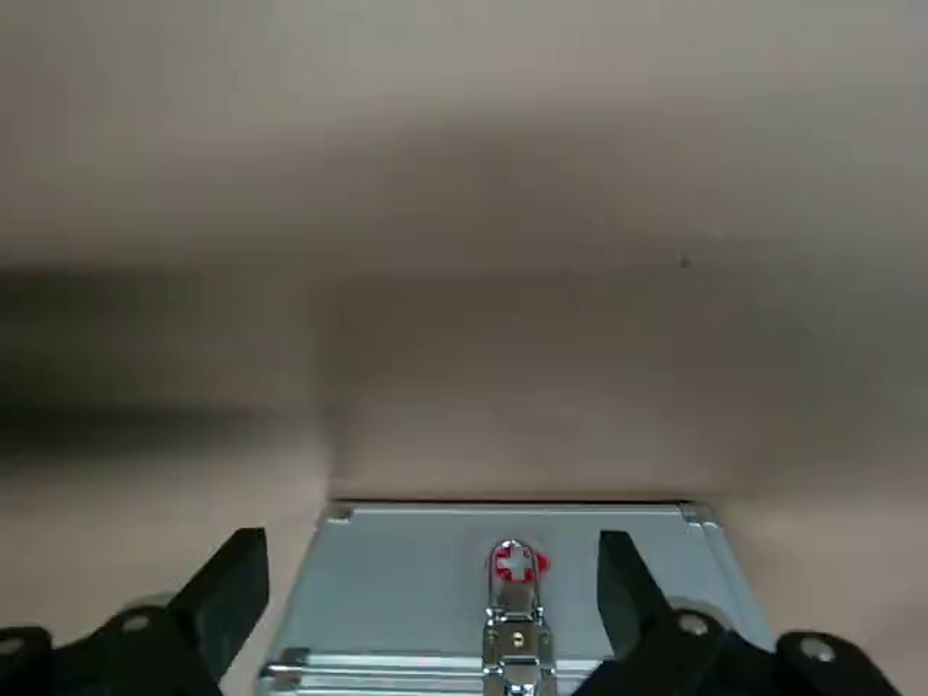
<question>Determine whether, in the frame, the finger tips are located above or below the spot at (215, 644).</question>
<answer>Above.</answer>
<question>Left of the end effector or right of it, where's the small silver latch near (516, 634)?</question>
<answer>Right.</answer>
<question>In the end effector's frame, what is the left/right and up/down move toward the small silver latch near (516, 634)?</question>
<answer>Right 31 mm, then down 96 mm.</answer>
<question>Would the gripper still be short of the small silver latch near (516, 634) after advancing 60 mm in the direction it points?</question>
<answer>Yes.</answer>
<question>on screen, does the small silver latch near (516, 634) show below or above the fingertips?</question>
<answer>Below.</answer>
